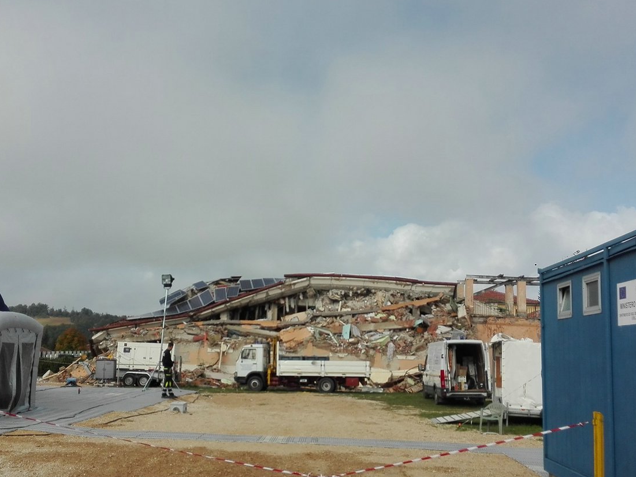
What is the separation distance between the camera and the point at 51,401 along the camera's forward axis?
2293 centimetres

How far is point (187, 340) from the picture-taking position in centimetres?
3714

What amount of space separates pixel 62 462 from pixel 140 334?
2831cm

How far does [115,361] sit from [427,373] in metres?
16.5

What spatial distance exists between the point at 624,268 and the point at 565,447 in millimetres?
2774

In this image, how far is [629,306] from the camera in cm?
690

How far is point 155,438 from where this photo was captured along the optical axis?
1494 centimetres

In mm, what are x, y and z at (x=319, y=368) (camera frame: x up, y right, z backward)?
(-6047, 43, -31124)

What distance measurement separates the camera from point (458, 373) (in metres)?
24.1

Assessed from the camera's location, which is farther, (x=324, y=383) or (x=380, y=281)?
(x=380, y=281)

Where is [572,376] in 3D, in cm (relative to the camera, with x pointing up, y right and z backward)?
(-175, 321, -856)

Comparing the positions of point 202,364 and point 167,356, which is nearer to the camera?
point 167,356

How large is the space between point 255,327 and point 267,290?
3.51 m

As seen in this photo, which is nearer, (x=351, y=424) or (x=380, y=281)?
(x=351, y=424)

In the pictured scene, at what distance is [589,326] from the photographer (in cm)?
803

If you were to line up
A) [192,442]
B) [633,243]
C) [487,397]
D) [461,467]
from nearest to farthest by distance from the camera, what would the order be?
1. [633,243]
2. [461,467]
3. [192,442]
4. [487,397]

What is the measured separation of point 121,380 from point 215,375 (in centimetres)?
476

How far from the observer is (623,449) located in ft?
22.6

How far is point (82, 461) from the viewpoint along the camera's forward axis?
12.0 metres

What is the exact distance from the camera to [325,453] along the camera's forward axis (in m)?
13.3

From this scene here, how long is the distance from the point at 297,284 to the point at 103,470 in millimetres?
29476

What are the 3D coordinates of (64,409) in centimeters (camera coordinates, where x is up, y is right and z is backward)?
(-530, -787, -2065)

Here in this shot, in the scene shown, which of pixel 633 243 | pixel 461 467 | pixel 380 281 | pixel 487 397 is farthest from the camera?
pixel 380 281
